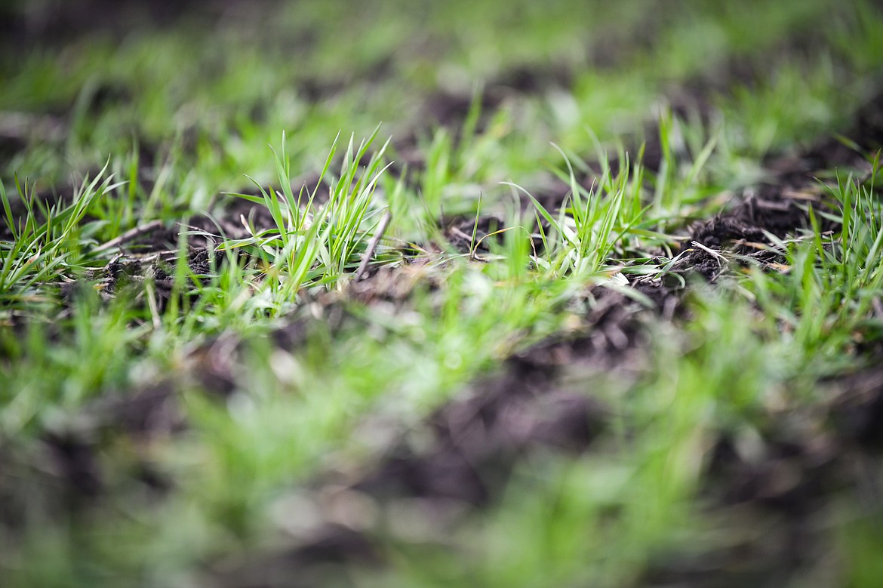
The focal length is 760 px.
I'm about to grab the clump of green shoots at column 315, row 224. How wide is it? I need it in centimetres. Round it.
9 cm
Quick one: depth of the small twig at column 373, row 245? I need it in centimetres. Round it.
46 cm
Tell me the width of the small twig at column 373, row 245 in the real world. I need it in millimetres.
6 mm
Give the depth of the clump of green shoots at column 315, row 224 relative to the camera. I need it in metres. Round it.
0.45 m
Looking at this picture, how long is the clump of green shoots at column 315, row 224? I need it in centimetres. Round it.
12 cm
